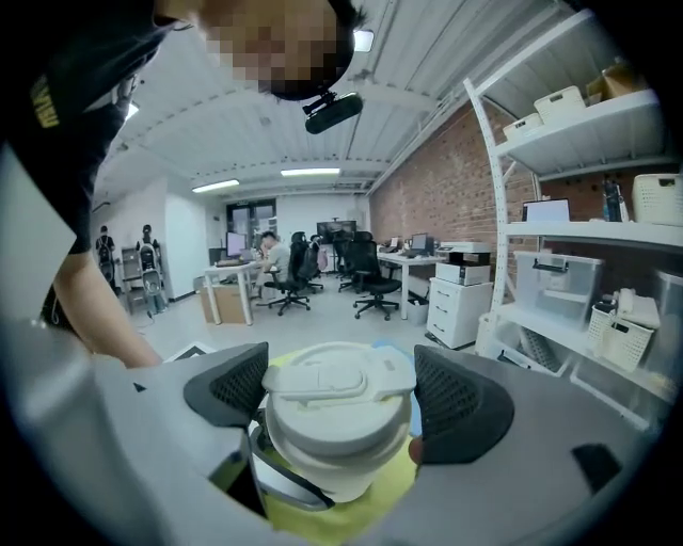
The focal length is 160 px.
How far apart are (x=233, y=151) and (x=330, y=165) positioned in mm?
2050

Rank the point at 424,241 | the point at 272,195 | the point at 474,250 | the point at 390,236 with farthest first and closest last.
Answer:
the point at 272,195 → the point at 390,236 → the point at 424,241 → the point at 474,250

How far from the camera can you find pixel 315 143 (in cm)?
256.1

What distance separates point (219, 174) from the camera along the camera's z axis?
2.982 m

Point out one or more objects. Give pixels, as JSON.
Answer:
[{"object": "white lid", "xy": [335, 367]}]

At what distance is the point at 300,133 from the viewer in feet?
7.329

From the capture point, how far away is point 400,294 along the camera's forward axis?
276.4 cm

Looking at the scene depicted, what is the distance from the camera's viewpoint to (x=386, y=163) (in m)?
3.342

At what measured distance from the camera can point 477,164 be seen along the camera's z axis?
117.6cm

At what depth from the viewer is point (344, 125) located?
6.876 ft

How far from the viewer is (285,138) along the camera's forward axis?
90.40 inches

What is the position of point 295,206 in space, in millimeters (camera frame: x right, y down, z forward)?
(-1413, -1896, 4610)

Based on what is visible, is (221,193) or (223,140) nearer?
(223,140)

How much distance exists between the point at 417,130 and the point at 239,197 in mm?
4934

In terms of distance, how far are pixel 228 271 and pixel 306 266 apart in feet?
3.317

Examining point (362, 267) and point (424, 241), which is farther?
point (362, 267)

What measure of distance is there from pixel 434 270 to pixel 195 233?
540.0 cm

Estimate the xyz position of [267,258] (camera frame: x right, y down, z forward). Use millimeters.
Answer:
(-1060, -144, 2177)
